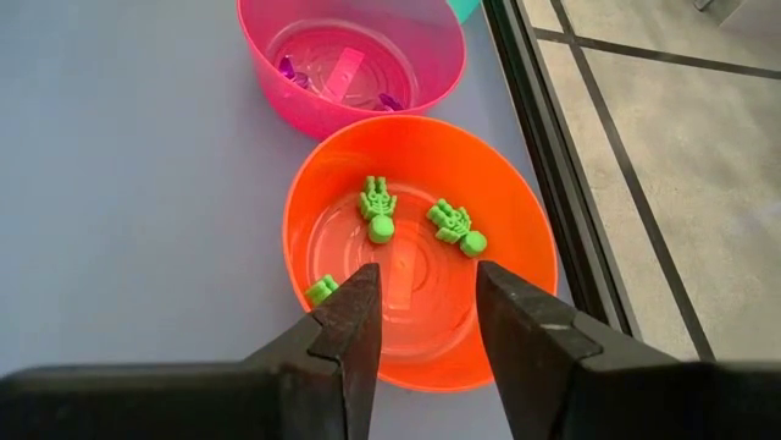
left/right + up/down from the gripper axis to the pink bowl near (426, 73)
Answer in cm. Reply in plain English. Shift 1.2 centimeters right and 5.3 centimeters up.
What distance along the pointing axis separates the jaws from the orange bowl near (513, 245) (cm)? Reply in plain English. The orange bowl near (513, 245): 8.2 centimeters.
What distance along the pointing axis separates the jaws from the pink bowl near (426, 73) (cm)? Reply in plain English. The pink bowl near (426, 73): 16.0 centimeters.
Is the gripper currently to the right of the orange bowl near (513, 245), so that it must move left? No.
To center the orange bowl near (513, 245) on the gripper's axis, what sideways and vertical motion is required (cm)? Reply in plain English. Shift 5.0 centimeters right and 2.5 centimeters down.
